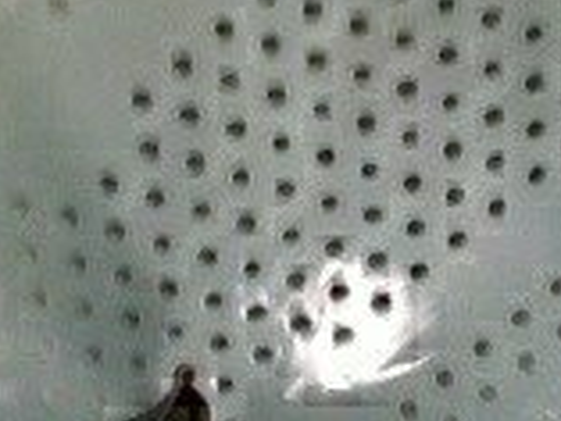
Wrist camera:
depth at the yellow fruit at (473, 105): No yellow fruit in this image
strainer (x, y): (369, 130)
